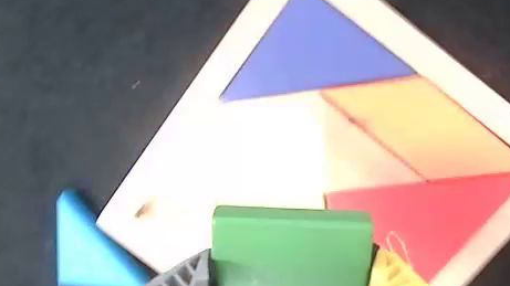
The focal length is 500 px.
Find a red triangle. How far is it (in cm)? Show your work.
Position in the image: (434, 211)
Edge pixels: (426, 182), (437, 272)
Size in pixels = √((437 - 426)² + (272 - 182)²) = 91 px
Real size ≈ 3.3 cm
Distance from the camera = focal length · real size / size in pixels = 500 · 3.3 / 91 = 18.1 cm
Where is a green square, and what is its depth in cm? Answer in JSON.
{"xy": [290, 281], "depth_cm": 11.9}
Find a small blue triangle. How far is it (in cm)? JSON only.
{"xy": [85, 251], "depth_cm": 19.0}
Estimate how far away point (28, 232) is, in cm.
19.8
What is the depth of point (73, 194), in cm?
19.1
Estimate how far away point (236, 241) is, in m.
0.117
